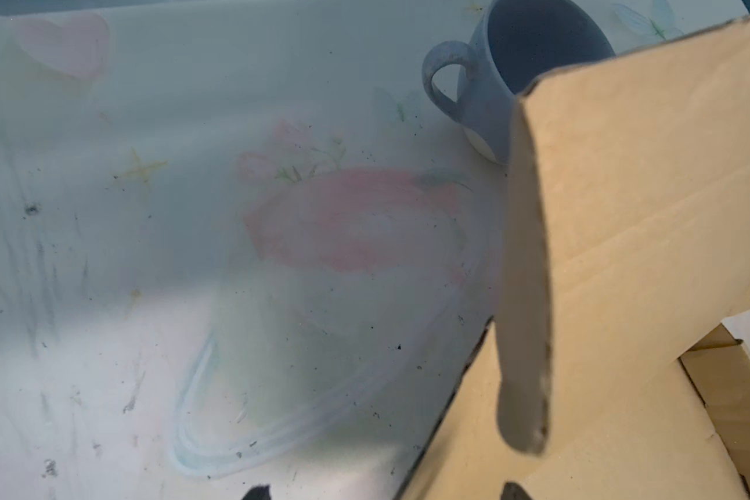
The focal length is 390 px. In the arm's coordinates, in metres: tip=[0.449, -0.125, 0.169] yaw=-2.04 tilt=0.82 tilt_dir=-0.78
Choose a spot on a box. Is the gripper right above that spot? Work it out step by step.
Box: pixel (727, 114)
Where the gripper would land: (305, 436)
Gap right in the image ≈ 0.065 m
Gap up in the image ≈ 0.077 m
Image right, in the arm's axes = (cos(yaw), sin(yaw)) = (cos(-2.04), sin(-2.04)) = (-0.452, -0.892)
Image up, in the arm's axes = (-sin(yaw), cos(yaw)) = (0.892, -0.452)
Move = gap right × image right + gap up × image up = 0.065 × (-0.452, -0.892) + 0.077 × (0.892, -0.452) = (0.039, -0.093) m
New position = tip + move = (0.449, -0.125) + (0.039, -0.093) = (0.488, -0.218) m
Length of the move = √(0.039² + (-0.093)²) = 0.101 m
Lined up (within 0.02 m)? 0.101 ≥ 0.02, so no
